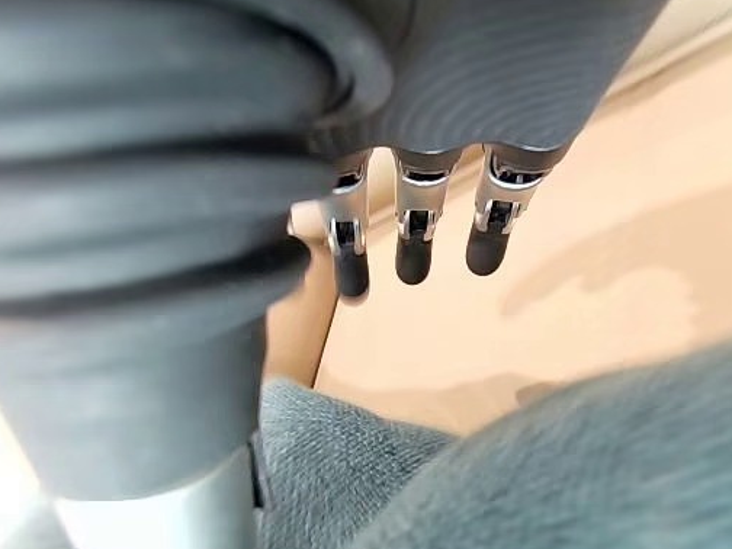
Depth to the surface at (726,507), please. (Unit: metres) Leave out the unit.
0.073

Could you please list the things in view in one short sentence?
There is a dark robotic hand with silver and black fingers, some grey-blue fabric, and a peach-coloured surface.

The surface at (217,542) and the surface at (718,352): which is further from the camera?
surface at (718,352)

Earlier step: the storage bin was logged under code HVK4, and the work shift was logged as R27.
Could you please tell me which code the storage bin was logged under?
Code HVK4

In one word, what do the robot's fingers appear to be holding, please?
Nothing

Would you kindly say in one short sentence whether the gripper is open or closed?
The gripper looks open, with its visible fingers extended.

